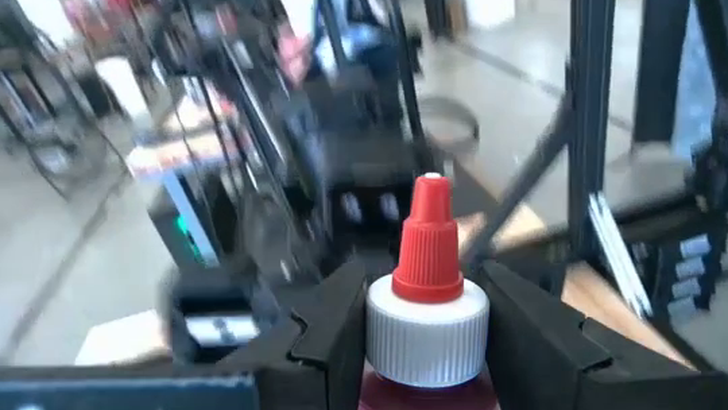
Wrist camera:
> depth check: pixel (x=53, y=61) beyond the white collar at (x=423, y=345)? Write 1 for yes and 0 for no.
1
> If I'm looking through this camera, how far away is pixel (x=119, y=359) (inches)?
25.2 inches
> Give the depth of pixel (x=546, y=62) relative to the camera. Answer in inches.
140.5 inches
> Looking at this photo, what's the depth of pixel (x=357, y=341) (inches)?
3.2 inches
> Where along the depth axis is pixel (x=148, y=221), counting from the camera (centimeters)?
297.4 centimeters
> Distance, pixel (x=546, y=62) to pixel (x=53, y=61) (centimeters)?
444.8 centimeters
